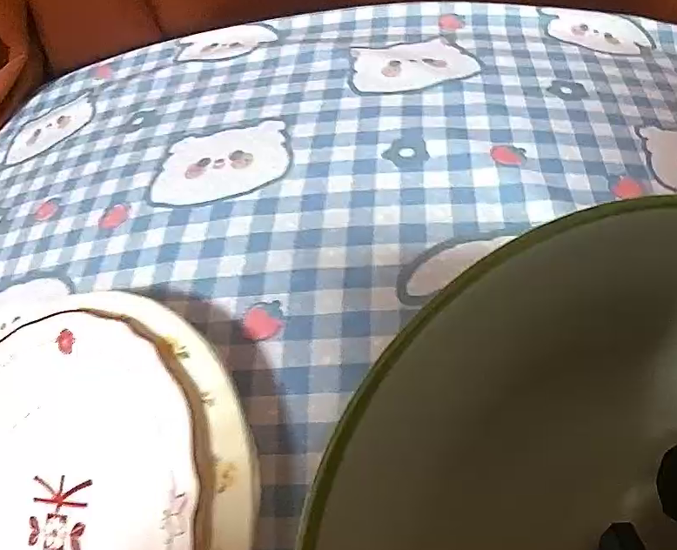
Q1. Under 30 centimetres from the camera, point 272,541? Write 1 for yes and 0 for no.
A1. 1

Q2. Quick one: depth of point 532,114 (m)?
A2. 0.350

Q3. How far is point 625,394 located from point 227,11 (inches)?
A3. 20.0

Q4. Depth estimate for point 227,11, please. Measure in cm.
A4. 47.7

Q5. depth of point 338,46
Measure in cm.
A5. 42.8

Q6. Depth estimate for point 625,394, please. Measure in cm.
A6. 9.6

